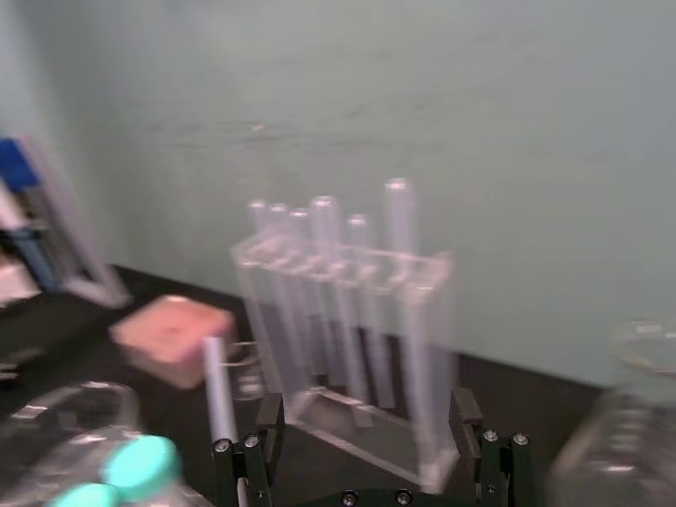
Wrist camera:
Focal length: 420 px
[request] How far away does the spot at pixel x=658, y=172 sit from the point where this was shot? Give it in cm.
[reply] About 48.8 cm from the camera.
[request] Tell me: the spot at pixel x=64, y=107 or the spot at pixel x=187, y=374, which is nearer the camera?
[reply] Going with the spot at pixel x=187, y=374.
[request] What distance separates the spot at pixel x=26, y=244 from the camera? Give it in cm.
[reply] 55.0 cm or so.
[request] Depth of the spot at pixel x=98, y=116 from the viewer? Give it in cm.
[reply] 108.4 cm, roughly.
[request] How much distance separates the camera from the spot at pixel x=120, y=21? Give it in cm.
[reply] I'd estimate 87.1 cm.
[request] what is distance of the spot at pixel x=397, y=127 to the camera
Give it in cm.
[reply] Around 65.0 cm.
